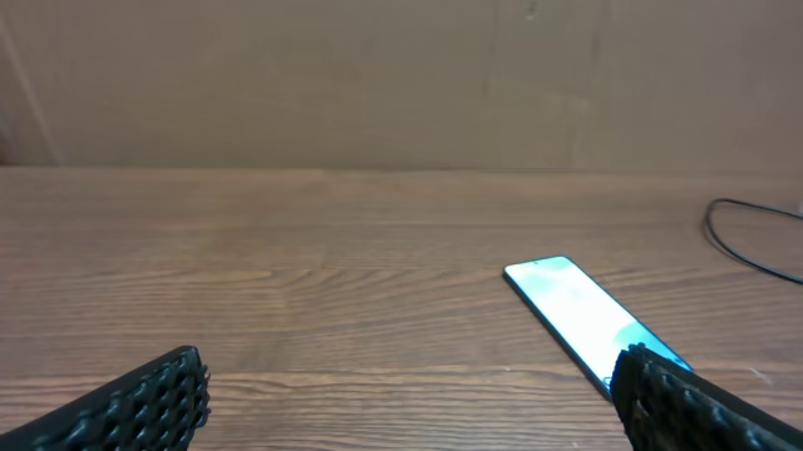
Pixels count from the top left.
**After a 0.5 m push forward along its pointing axis, is the end effector still shy of the phone? (Y/N)**
N

**Is the phone right of the gripper or left of it?**
right

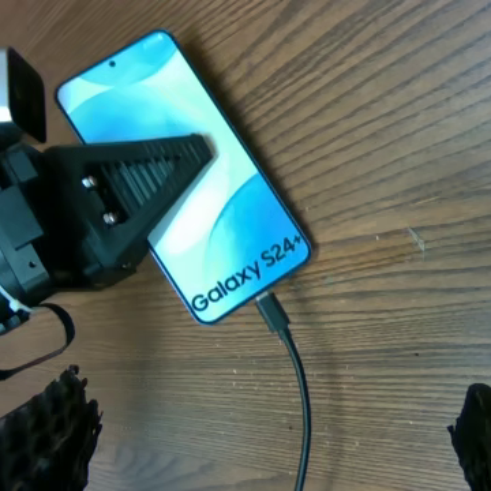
**After a 0.067 m push forward along its pointing axis, is the end effector still shy of the phone? (Y/N)**
Y

**Is the phone right of the gripper or left of it?**
left

